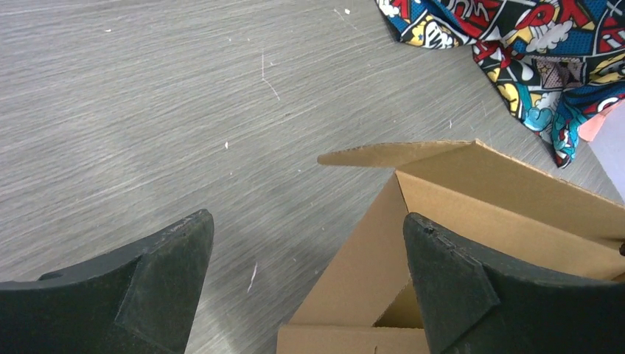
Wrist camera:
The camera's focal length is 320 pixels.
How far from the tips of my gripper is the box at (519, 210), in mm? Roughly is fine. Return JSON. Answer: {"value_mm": 131}
